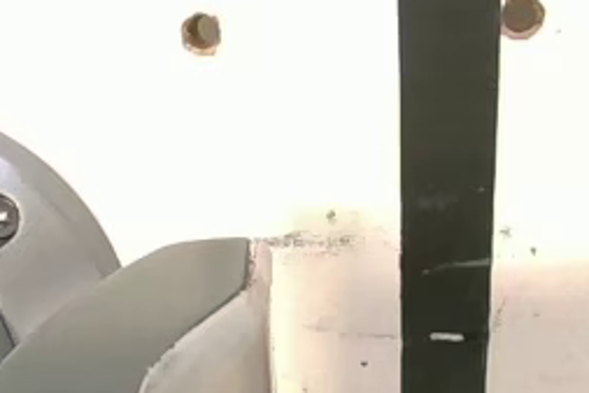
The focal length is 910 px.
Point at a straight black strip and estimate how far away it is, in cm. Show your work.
Pixel: (448, 261)
Edges: (400, 261), (488, 264)
Apparent size = √((488 − 400)² + (264 − 261)²) = 88 px
Real size ≈ 1.8 cm
Distance = focal length × real size ÷ apparent size = 910 × 1.8 ÷ 88 = 18.6 cm
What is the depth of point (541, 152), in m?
0.170
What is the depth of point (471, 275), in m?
0.184
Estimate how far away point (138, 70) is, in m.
0.177
